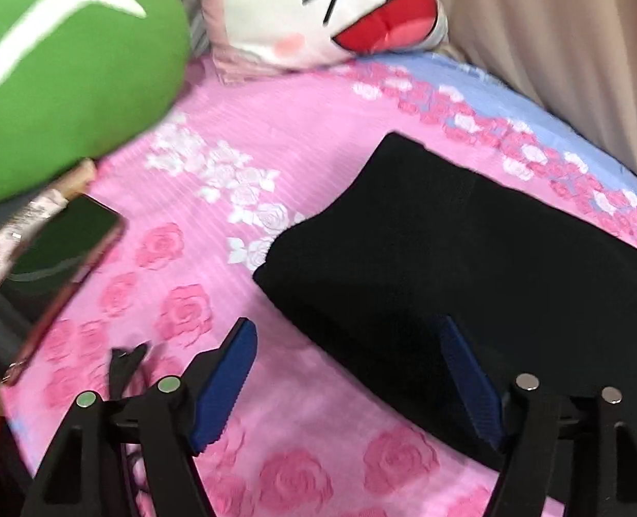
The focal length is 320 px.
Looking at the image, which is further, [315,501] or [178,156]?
[178,156]

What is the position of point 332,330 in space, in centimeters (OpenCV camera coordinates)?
(0.7, 3.8, 16.6)

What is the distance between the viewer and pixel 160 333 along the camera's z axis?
16.9 cm

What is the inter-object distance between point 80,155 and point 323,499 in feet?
1.116

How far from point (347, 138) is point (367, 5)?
220 mm

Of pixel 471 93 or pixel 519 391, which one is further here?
pixel 471 93

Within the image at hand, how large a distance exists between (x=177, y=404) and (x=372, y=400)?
10.9 centimetres

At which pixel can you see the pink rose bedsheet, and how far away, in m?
[298,472], 0.129 m

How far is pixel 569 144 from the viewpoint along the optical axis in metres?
0.344

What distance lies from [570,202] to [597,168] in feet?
0.563

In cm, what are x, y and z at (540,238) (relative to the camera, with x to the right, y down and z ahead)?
(17.8, -1.3, 20.9)

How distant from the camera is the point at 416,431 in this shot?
140mm

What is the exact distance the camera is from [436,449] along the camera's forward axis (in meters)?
0.134

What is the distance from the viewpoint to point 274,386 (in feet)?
0.510

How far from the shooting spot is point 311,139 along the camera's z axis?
281 millimetres

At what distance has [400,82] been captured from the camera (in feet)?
1.187

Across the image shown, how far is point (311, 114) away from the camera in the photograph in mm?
308

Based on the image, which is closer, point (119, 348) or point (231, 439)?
point (231, 439)
